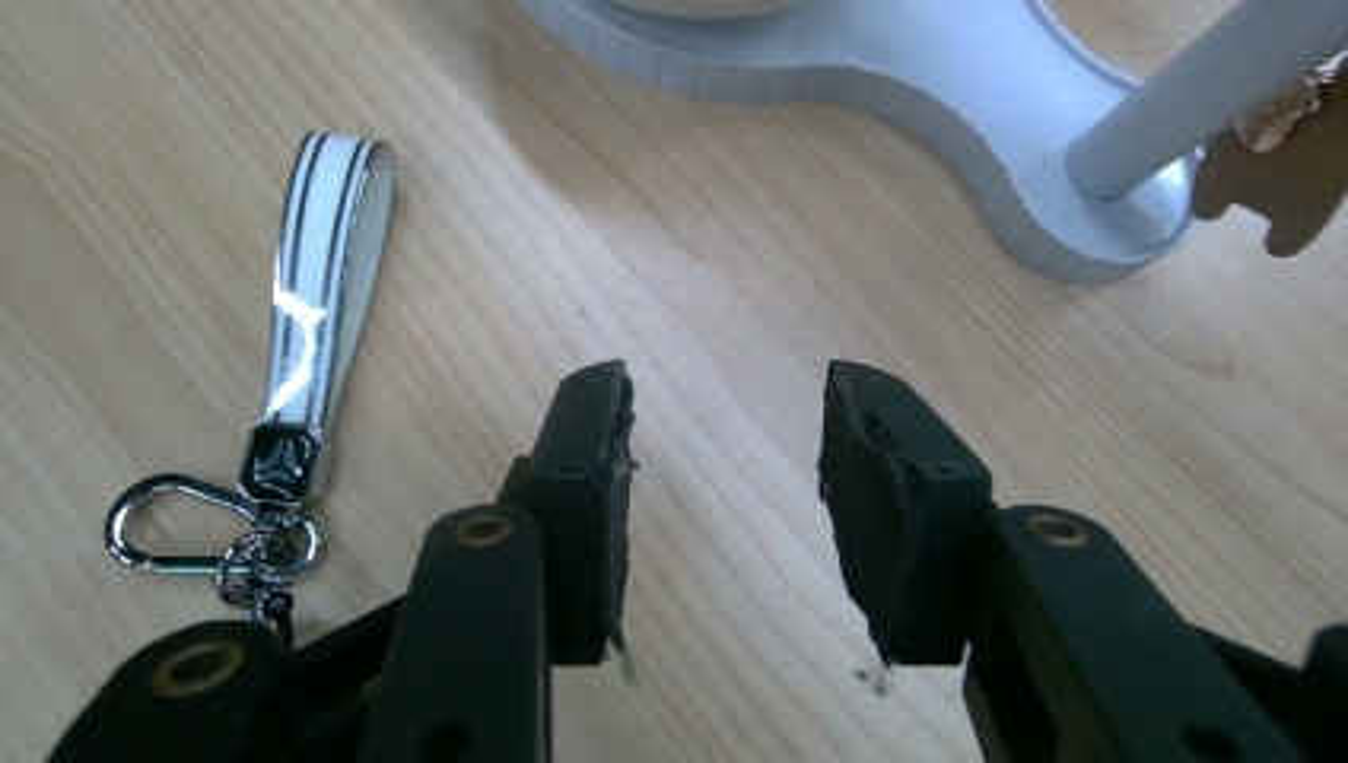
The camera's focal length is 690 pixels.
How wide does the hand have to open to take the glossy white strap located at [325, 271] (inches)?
about 0.8 in
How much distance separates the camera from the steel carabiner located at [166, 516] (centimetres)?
about 15.9 cm
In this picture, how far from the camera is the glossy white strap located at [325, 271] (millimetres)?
about 157 mm
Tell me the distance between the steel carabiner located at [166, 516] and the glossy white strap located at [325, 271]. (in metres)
about 0.068 m
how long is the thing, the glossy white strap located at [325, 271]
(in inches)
about 2.7 in
